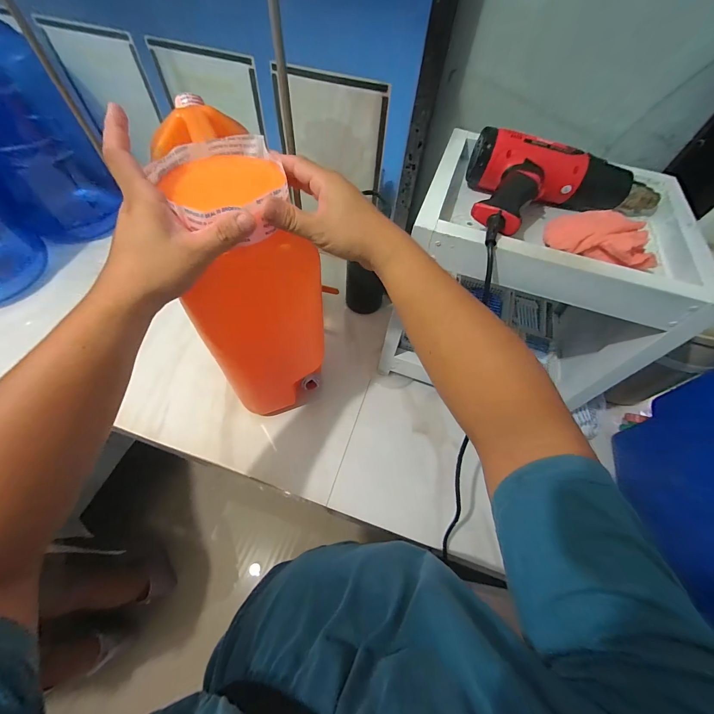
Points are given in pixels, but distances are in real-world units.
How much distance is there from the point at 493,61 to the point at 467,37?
0.459ft

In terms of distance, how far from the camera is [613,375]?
444mm

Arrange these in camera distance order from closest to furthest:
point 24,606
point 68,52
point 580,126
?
point 24,606
point 580,126
point 68,52

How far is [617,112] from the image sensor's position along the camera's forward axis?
0.513 m

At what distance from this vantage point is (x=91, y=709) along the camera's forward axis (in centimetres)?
89.4

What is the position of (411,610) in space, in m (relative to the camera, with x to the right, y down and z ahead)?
(0.054, 0.252, 0.308)

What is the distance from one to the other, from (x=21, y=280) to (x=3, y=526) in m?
0.821

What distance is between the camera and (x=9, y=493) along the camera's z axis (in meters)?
0.206

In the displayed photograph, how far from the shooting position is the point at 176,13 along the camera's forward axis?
652mm

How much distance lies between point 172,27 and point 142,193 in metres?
0.737

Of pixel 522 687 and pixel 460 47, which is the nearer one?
pixel 522 687

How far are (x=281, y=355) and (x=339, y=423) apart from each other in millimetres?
198

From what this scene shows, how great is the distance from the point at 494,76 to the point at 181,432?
35.97 inches

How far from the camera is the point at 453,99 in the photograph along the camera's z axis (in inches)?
21.69

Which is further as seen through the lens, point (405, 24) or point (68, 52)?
point (68, 52)

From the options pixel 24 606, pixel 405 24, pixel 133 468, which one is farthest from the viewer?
pixel 133 468

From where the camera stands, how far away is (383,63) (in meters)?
0.526

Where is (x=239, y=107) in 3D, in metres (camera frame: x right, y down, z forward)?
(-0.241, -0.513, 0.635)

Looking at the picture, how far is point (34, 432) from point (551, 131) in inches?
32.82

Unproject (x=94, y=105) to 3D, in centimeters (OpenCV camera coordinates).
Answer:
(-63.0, -60.2, 74.0)

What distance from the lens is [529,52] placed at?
549mm

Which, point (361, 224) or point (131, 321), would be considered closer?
point (131, 321)

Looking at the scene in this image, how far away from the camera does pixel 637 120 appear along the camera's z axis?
0.515 m
